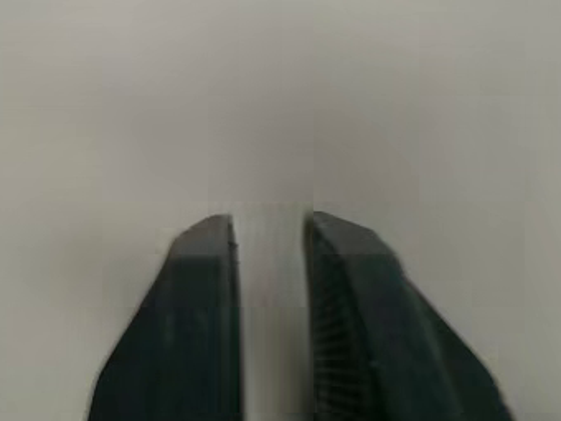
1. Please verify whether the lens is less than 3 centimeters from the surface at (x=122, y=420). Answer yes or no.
No
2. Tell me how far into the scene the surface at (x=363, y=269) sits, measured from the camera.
7.6 centimeters
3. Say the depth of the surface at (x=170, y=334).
6.8 centimeters
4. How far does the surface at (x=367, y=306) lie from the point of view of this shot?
7.2 centimeters
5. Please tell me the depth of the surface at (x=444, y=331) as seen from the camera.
7.1 centimeters
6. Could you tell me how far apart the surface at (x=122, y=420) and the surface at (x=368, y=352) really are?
2.5 centimeters
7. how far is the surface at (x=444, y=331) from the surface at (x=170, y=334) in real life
2.9 centimeters
